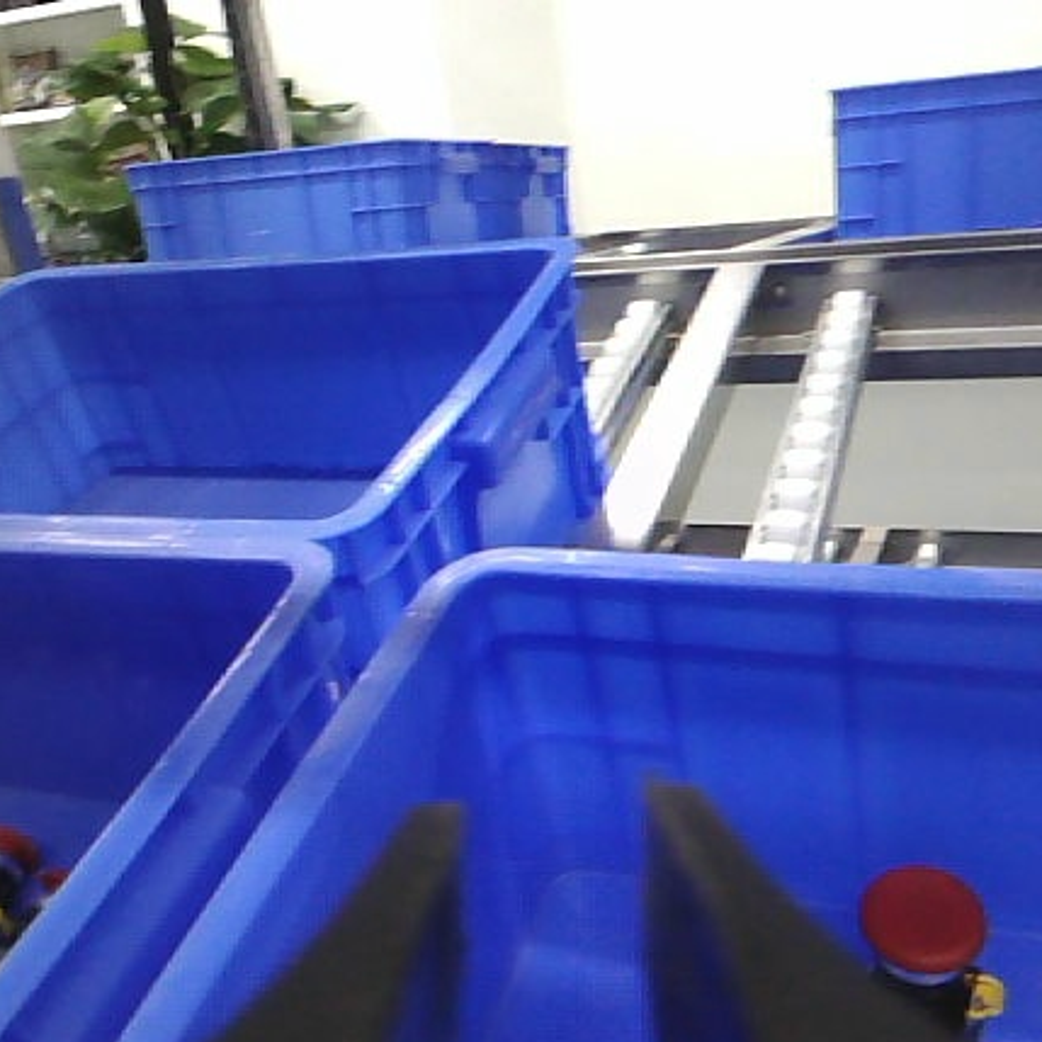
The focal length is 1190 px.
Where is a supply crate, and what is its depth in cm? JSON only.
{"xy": [367, 195], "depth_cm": 148.9}
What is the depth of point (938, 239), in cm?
94.5
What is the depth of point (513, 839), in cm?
46.3
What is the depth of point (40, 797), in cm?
60.0
